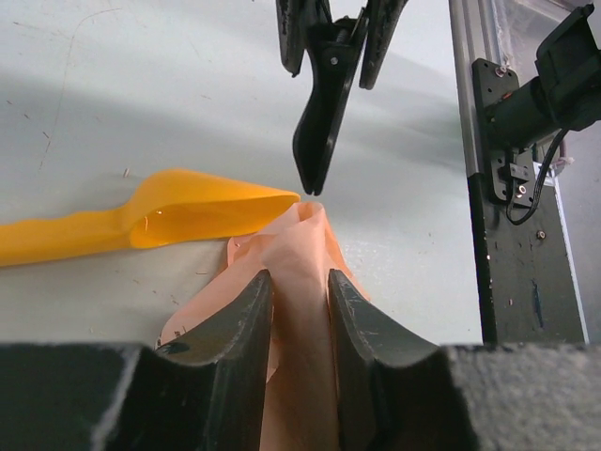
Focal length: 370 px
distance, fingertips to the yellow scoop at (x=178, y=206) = 4.7 inches
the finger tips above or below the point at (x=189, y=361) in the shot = above
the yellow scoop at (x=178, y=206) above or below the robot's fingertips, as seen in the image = above
